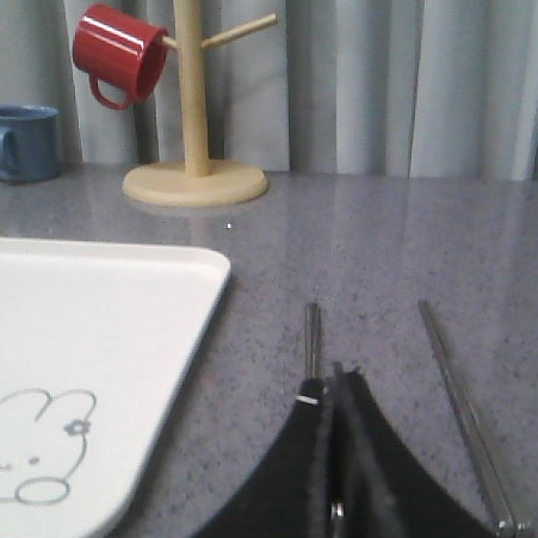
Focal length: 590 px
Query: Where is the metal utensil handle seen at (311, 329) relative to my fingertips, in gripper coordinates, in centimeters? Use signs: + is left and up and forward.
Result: [+1.2, -9.3, +22.2]
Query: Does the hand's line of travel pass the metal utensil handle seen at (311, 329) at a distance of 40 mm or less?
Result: No.
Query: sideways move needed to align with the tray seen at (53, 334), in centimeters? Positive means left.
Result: +16.1
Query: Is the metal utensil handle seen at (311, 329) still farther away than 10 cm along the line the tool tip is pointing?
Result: Yes.
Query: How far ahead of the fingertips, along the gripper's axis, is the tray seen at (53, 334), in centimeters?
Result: 20.6
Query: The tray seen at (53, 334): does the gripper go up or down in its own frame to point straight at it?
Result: down
